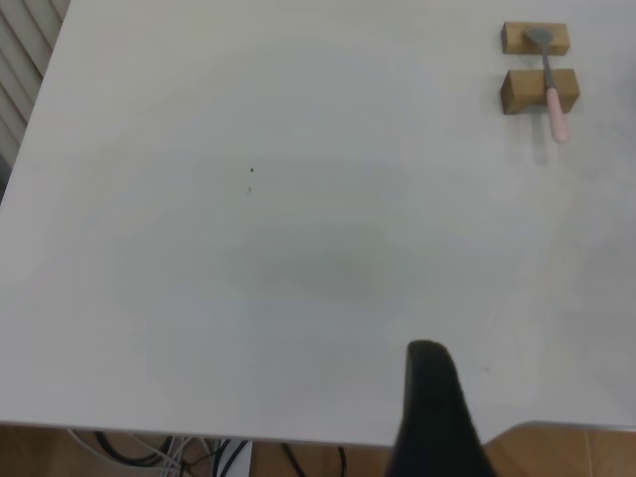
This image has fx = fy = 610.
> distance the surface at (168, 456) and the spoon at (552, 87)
Best guess: 92.4 cm.
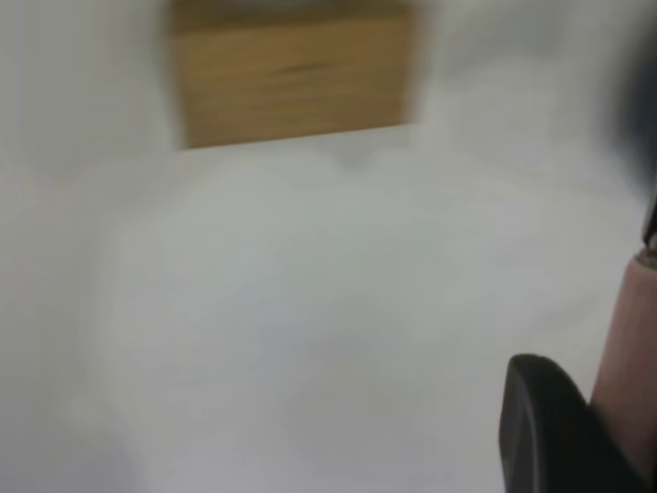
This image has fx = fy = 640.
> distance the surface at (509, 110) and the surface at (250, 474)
Best guess: 19.4 cm.
